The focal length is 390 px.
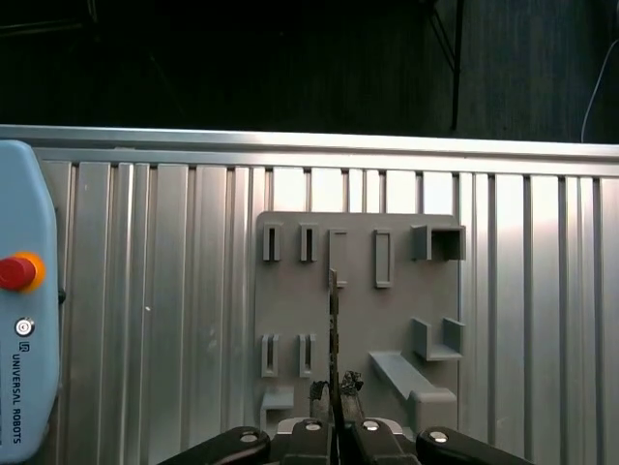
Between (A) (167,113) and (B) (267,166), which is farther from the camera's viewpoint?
(A) (167,113)

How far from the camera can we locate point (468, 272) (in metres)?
0.40

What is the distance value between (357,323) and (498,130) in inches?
42.96

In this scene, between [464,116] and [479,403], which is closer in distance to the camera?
[479,403]

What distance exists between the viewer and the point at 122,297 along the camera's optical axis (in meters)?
0.38

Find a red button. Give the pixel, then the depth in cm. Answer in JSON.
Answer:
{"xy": [16, 272], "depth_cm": 32.5}

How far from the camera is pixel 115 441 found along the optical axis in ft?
1.24

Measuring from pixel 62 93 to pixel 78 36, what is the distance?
18.8 centimetres

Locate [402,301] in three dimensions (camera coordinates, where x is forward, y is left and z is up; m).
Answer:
(0.388, -0.096, -0.065)

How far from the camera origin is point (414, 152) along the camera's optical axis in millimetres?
403

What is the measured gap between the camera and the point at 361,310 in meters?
0.39

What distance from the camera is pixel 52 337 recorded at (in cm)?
34.5

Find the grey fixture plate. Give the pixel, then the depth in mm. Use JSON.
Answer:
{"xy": [359, 320], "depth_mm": 386}

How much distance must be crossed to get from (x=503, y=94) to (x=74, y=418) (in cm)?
137.0

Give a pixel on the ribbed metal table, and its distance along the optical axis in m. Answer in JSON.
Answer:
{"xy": [174, 290], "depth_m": 0.385}

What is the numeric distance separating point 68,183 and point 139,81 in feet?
3.11

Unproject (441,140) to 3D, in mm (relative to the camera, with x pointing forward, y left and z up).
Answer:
(403, -140, 102)

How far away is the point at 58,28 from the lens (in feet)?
3.81

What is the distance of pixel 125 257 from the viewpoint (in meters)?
0.38

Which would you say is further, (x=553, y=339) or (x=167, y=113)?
(x=167, y=113)
